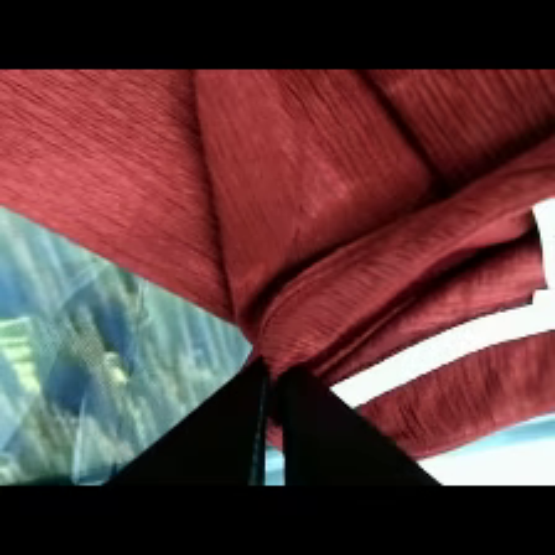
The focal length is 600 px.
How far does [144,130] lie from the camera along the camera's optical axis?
0.189 meters

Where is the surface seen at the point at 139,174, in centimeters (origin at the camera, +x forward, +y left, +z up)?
(19.5, 3.9, 3.7)

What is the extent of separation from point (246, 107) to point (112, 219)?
0.198ft

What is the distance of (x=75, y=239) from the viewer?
0.205 m

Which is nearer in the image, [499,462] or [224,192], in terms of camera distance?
[224,192]

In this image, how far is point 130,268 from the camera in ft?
0.690

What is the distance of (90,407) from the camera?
242mm

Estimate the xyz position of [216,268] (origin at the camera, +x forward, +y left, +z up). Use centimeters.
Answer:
(21.0, 1.5, 0.6)

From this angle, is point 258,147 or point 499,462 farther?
point 499,462

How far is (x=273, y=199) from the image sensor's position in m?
0.190

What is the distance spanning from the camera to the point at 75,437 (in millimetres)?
248

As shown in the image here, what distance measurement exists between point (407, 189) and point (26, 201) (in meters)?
0.126

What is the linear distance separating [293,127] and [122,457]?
0.157 metres

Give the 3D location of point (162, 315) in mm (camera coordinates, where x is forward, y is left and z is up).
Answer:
(225, 36, -11)

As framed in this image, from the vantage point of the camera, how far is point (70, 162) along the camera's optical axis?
7.55 inches

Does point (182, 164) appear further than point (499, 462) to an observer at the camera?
No

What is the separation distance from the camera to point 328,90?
181 mm

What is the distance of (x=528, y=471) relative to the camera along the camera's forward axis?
274mm

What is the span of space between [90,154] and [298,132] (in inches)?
2.64

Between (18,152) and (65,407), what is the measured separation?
0.347 feet

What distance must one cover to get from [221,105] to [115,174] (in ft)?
0.145
